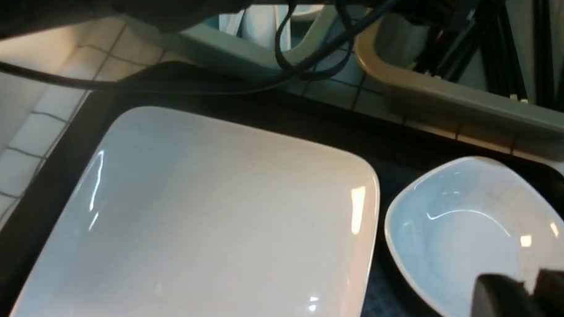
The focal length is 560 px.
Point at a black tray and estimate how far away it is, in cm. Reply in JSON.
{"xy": [401, 150], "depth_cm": 48.7}
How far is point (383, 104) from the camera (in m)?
0.516
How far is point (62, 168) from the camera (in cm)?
46.1
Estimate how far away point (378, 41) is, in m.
0.450
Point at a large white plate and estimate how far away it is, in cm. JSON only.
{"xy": [198, 280], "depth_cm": 43.0}
